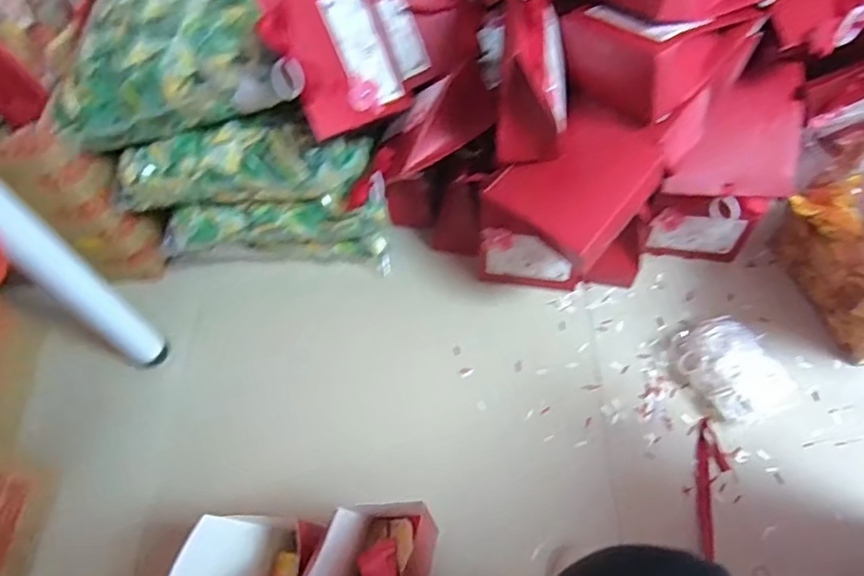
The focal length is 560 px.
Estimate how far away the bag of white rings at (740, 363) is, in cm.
75.3
